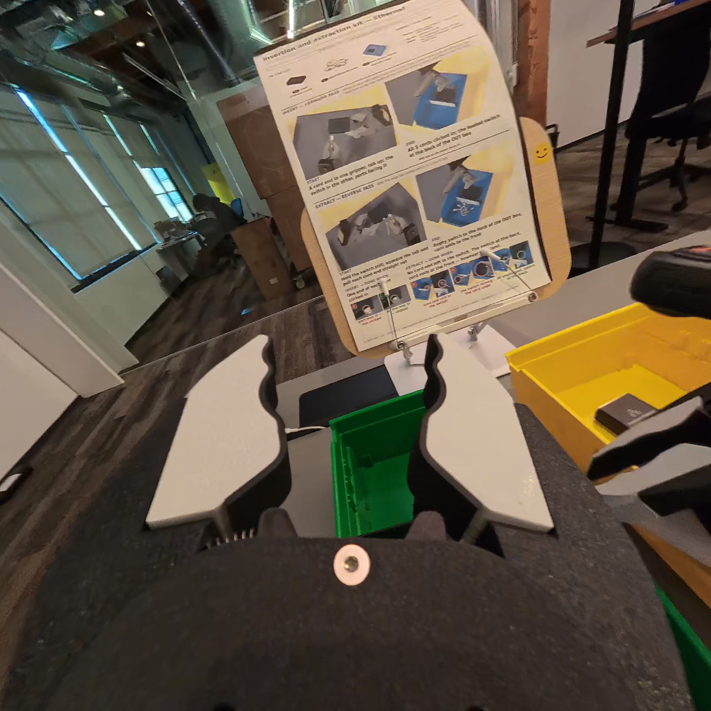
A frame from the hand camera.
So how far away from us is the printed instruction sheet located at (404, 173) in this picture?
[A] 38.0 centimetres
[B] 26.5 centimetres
A
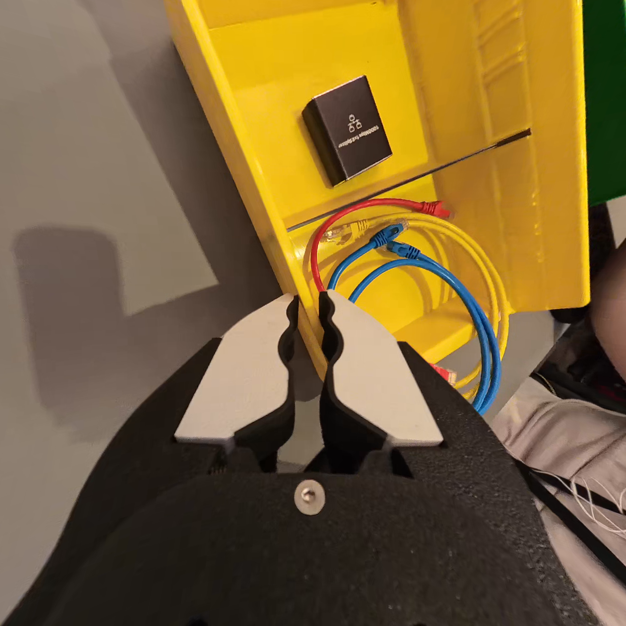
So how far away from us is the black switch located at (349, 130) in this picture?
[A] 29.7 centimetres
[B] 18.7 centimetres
B
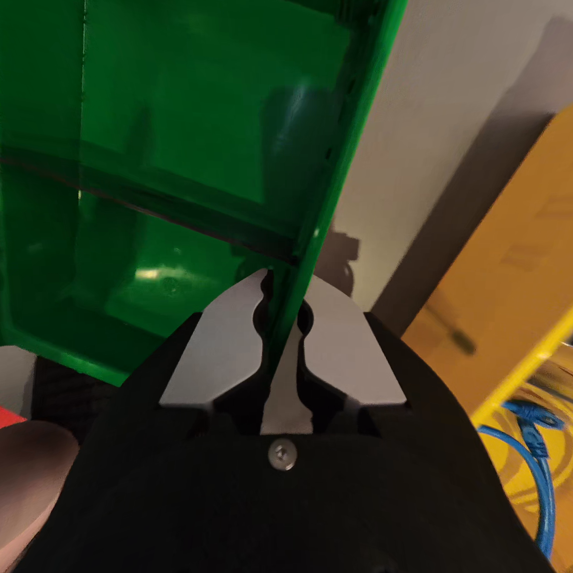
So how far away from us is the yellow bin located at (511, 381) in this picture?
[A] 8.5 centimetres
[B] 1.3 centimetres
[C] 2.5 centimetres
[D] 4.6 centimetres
A
